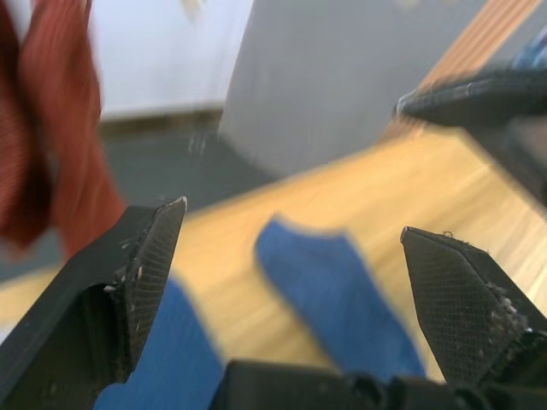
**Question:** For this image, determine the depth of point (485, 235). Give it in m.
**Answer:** 0.379

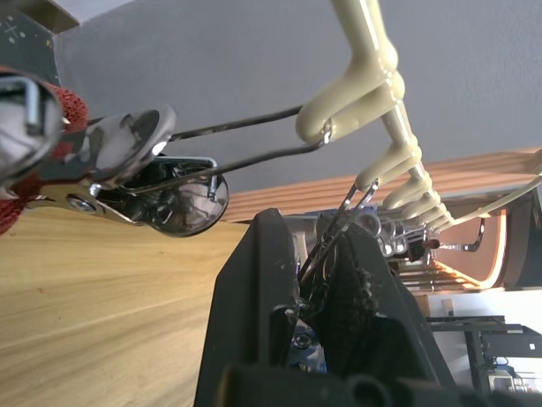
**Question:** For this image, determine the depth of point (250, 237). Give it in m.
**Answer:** 0.079

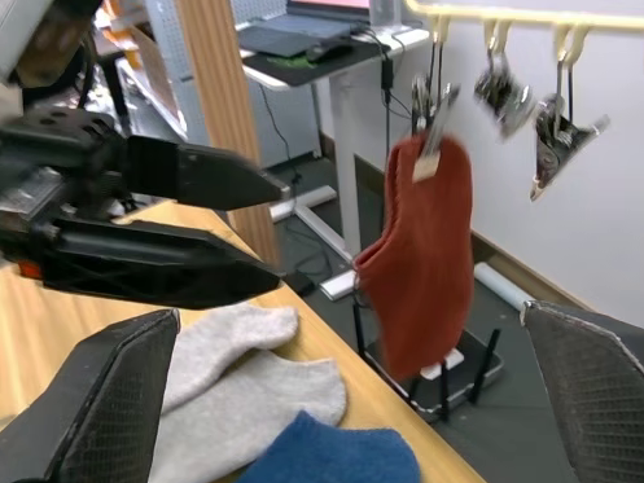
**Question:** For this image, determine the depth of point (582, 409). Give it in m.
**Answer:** 0.084

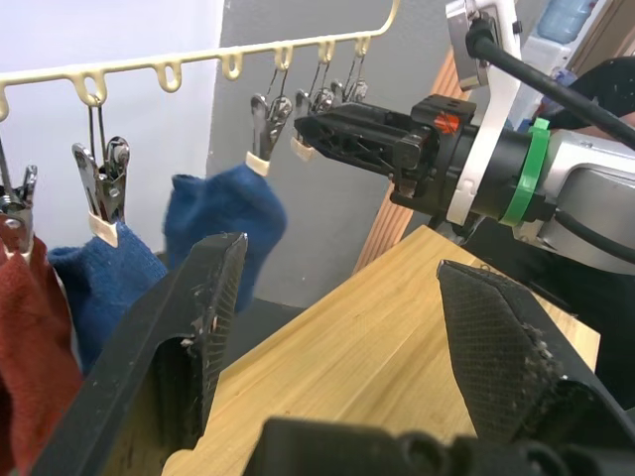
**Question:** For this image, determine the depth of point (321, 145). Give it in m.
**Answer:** 0.234

